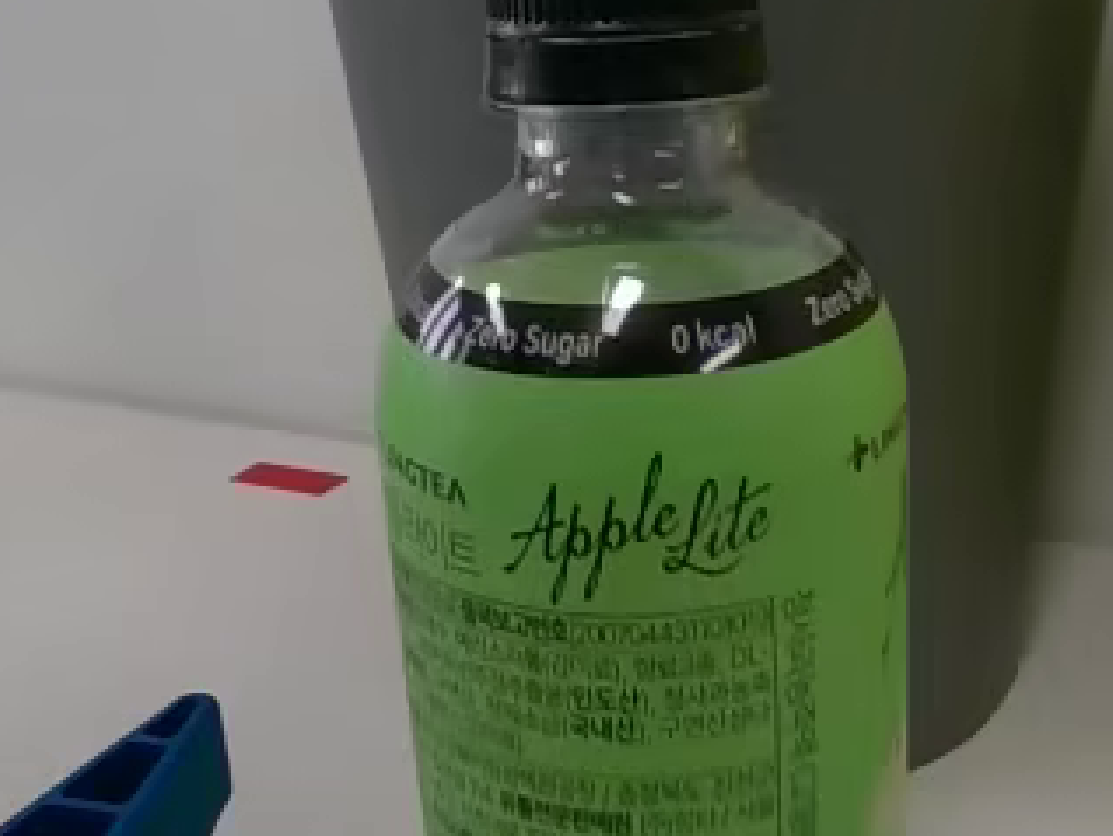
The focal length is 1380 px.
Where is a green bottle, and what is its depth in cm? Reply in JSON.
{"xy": [649, 477], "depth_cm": 13.6}
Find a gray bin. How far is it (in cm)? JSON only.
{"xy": [932, 5], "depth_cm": 25.9}
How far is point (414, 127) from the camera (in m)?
0.279
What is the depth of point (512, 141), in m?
0.264
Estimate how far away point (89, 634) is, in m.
0.411
